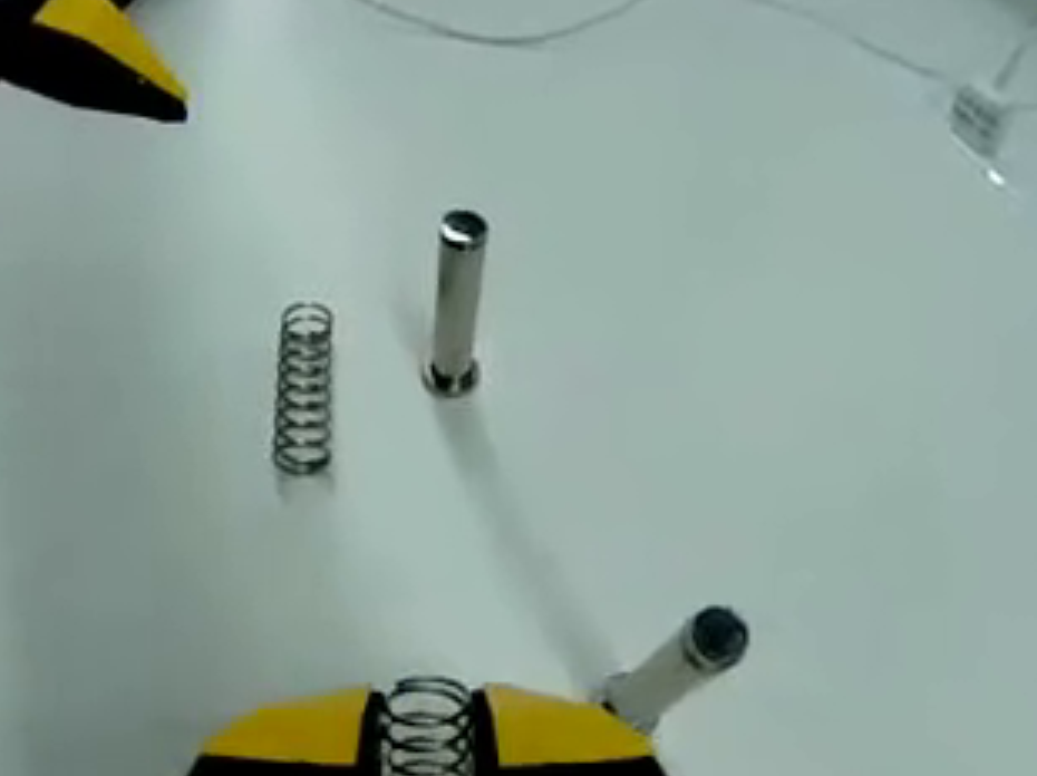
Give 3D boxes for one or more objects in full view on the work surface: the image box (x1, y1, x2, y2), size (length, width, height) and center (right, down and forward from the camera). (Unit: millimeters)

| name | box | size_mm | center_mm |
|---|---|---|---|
| silver metal cylinder | [425, 211, 488, 398] | [11, 11, 58] | [-17, -18, 183] |

